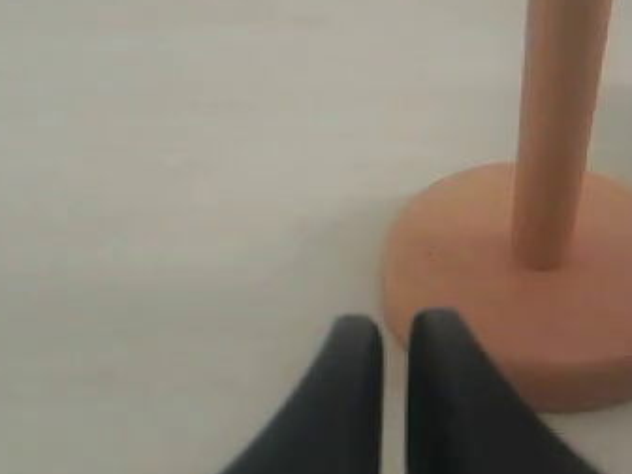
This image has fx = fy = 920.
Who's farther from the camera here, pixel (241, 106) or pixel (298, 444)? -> pixel (241, 106)
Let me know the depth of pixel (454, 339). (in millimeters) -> 107 millimeters
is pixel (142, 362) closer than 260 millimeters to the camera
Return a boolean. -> false
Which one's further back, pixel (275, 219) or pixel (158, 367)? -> pixel (275, 219)
